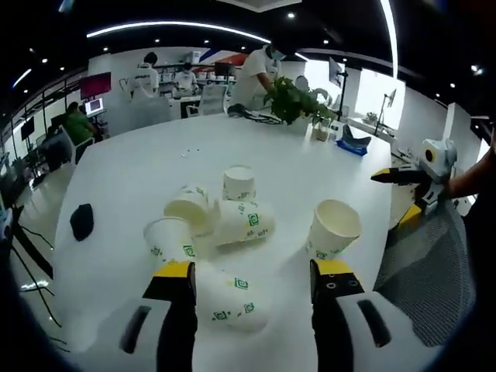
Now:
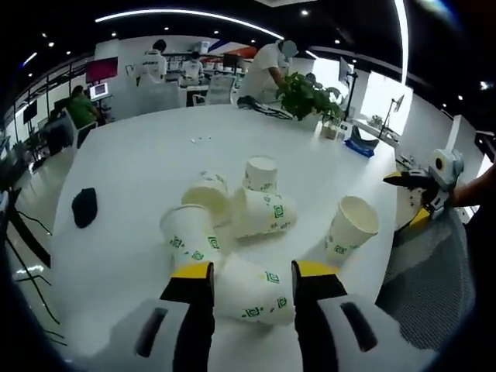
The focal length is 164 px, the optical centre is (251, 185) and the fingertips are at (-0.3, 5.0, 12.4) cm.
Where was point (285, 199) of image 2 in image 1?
[262, 207]
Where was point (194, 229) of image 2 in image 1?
[171, 239]
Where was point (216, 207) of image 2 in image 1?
[196, 218]
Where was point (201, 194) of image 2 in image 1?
[180, 207]
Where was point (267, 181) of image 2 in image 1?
[244, 190]
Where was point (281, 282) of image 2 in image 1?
[250, 288]
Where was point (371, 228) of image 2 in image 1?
[351, 231]
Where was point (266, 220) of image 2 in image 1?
[242, 228]
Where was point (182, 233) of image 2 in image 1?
[161, 243]
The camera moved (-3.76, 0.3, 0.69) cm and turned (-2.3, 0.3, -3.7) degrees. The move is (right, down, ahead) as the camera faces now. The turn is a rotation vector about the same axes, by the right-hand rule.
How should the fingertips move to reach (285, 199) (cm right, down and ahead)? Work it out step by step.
Match in image 1: (262, 207)
Lens distortion: small
Without the rotation = (262, 207) rotated by (2.3, -0.3, 3.7) degrees = (260, 201)
Disparity in x = 260 - 285 = -25 px
Pixels from centre = 260 - 251 = 9 px
Depth = (focal length × move right - pixels from centre × move ahead) / disparity = (164 × (-3.76) - 9 × 0.69) / (-25) = (-616.64 - 6.21) / (-25) = -622.85 / (-25) = 24.9 cm
Right of the camera = (x - centre x) × depth / focal length = (285 - 251) × 24.9 / 164 = 5.2 cm
Down from the camera = (y - centre y) × depth / focal length = (199 - 185) × 24.9 / 164 = 2.1 cm
From the fingertips = (right, down, depth) - fingertips = (5.2, 2.1, 24.9) - (-0.3, 5.0, 12.4) = (5.5, -2.9, 12.5) cm
Is that point where the fingertips would close? no
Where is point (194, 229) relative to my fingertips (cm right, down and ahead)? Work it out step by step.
Match in image 1: (171, 239)
Lens distortion: too large to triangulate
Depth ≈ 16.4 cm
Right of the camera ≈ -6.1 cm
Down from the camera ≈ 4.7 cm
From the fingertips = (right, down, depth) - fingertips = (-6.1, 4.7, 16.4) - (-0.3, 5.0, 12.4) = (-5.8, -0.3, 4.0) cm
Is that point where the fingertips would close? no
